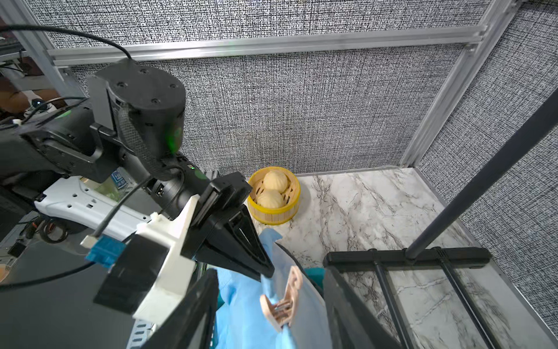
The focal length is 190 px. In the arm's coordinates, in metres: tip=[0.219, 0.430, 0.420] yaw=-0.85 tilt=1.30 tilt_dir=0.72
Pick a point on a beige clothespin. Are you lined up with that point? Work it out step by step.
Beige clothespin: at (283, 302)
Where the gripper would land, going straight down: (273, 325)
Offset right in the image ≈ 0.009 m
Offset up in the image ≈ 0.015 m
Image right, in the arm's axes = (cos(yaw), sin(yaw)) = (cos(-0.85), sin(-0.85)) = (0.660, -0.751)
Image up, in the arm's axes = (-sin(yaw), cos(yaw)) = (0.751, 0.660)
Move = offset right × image right + offset up × image up = 0.009 × (0.660, -0.751) + 0.015 × (0.751, 0.660) = (0.017, 0.003) m
New position = tip + move = (0.219, 0.430) + (0.017, 0.003) = (0.236, 0.433) m
Length of the move = √(0.017² + 0.003²) = 0.017 m
Lined up (within 0.02 m)? 0.017 < 0.02, so yes
